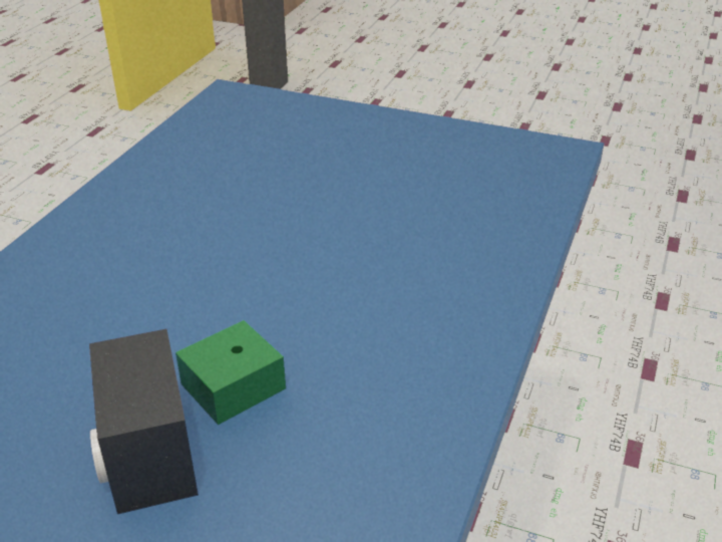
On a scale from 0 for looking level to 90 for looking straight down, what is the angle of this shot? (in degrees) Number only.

36

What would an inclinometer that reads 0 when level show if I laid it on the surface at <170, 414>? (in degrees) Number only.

0

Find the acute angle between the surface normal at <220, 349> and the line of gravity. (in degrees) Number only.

0

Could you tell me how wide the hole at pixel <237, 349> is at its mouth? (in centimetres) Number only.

1.0

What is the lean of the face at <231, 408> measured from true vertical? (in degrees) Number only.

0

